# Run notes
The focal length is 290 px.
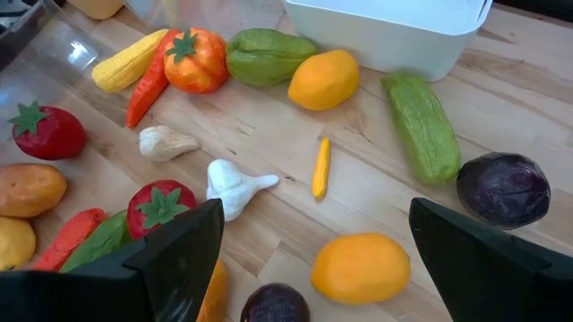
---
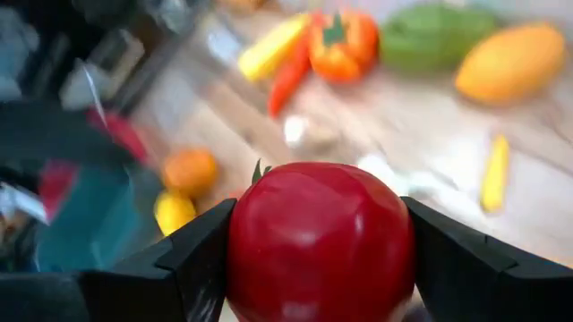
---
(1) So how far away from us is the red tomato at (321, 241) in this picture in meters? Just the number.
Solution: 0.071
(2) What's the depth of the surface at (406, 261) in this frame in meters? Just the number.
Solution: 0.082
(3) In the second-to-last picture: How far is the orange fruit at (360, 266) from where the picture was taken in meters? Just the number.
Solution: 0.223
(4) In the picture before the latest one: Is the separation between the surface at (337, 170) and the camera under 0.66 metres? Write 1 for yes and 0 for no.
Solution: 1
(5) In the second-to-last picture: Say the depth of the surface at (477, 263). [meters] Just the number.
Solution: 0.072
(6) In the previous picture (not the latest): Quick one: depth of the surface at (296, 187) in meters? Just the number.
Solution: 0.308
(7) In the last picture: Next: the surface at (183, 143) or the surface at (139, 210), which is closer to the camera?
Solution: surface at (139, 210)
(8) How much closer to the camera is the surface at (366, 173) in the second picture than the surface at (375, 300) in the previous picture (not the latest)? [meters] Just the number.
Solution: 0.129
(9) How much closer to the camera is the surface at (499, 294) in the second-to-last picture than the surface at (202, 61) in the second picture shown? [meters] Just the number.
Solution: 0.440
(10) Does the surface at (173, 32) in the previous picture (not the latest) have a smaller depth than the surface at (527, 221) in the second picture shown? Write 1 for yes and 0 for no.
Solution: 0
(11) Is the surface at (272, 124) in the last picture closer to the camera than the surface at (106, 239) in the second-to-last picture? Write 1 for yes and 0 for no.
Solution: 0
